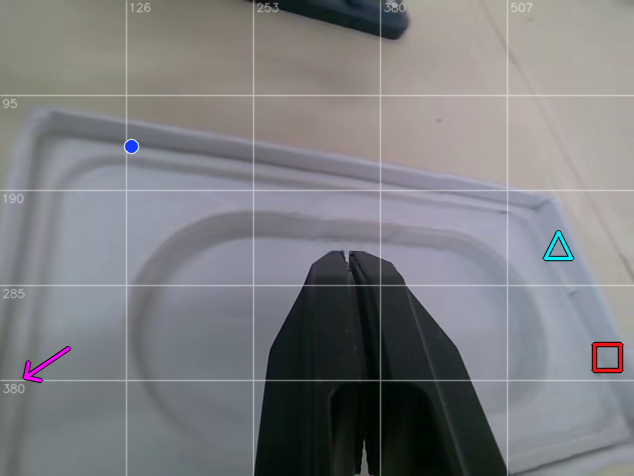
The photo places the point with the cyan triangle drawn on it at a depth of 0.167 m.
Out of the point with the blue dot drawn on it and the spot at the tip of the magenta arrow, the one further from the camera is the point with the blue dot drawn on it.
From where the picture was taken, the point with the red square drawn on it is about 0.147 m away.
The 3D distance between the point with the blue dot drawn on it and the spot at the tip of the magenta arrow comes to 0.068 m.
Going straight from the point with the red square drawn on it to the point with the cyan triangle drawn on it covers 0.047 m.
